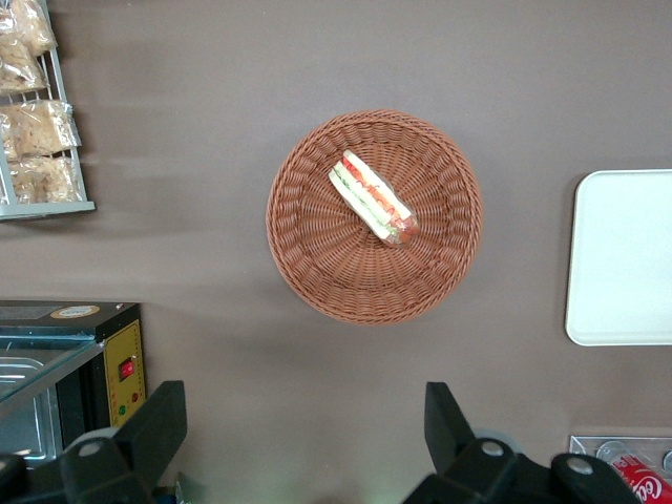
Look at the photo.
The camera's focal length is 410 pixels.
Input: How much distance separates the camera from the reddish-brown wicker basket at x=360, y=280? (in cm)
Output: 61.2 centimetres.
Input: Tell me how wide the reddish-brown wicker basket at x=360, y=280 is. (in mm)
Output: 289 millimetres.
